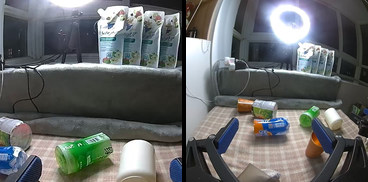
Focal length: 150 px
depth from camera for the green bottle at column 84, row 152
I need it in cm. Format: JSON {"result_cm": 29.1}
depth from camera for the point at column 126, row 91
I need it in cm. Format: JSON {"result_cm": 43.1}
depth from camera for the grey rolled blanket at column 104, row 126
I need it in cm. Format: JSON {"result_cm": 42.0}
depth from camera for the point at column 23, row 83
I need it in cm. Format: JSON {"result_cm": 46.9}
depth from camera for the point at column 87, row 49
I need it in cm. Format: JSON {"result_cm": 122.0}
